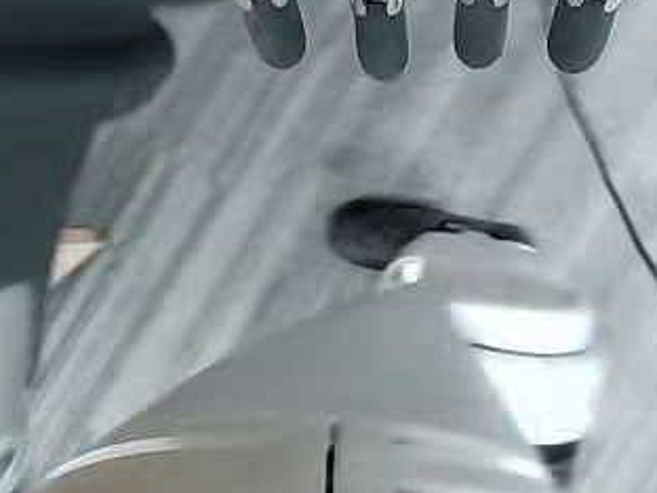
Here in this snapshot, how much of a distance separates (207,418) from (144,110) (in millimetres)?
537

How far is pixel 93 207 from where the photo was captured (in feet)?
2.092

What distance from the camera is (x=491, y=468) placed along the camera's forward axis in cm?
17.6

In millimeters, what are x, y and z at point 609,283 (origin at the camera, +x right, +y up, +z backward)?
(253, -33, -594)

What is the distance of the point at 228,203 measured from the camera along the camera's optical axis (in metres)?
0.623

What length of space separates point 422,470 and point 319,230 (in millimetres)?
501

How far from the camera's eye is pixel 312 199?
2.014 ft

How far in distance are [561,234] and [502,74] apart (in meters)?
0.154

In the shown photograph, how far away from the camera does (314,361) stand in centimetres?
22.1

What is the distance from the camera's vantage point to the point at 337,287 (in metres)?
0.618

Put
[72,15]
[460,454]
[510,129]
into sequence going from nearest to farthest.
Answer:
[72,15], [460,454], [510,129]

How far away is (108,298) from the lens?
642 millimetres

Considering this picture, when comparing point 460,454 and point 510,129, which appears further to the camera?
point 510,129

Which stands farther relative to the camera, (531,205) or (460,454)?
(531,205)

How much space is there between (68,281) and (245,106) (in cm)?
23.7

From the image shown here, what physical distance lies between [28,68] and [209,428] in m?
0.095

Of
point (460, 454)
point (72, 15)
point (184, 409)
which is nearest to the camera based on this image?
point (72, 15)

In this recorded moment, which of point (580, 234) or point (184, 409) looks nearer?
point (184, 409)

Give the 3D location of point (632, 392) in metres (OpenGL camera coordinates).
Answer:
(0.275, -0.131, -0.602)

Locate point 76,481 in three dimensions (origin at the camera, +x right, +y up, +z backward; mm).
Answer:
(-43, -40, -119)

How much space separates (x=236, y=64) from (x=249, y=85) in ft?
0.075

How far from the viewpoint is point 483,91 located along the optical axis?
1.933ft

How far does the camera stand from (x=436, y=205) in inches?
23.74
